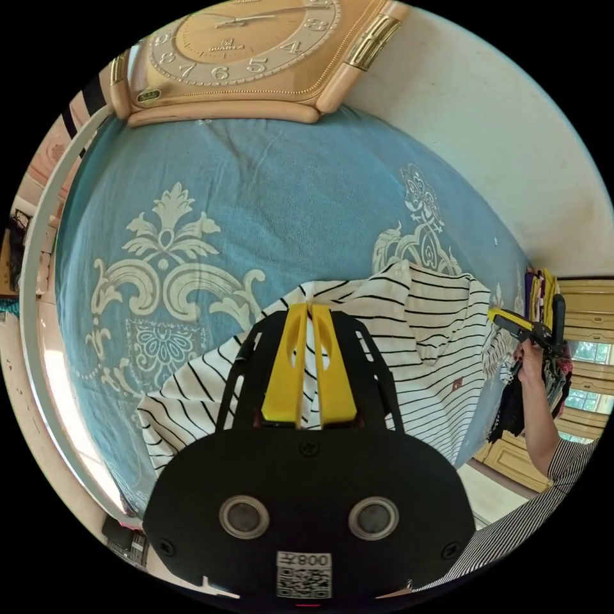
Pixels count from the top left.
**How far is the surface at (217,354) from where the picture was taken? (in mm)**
Roughly 145 mm

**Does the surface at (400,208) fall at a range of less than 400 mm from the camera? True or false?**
True

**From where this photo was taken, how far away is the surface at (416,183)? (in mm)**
Roughly 212 mm

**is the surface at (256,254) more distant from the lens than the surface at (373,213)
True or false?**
False

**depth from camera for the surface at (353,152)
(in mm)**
Roughly 181 mm

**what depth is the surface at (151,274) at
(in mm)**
Roughly 136 mm

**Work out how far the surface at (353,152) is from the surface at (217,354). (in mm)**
Roughly 291 mm

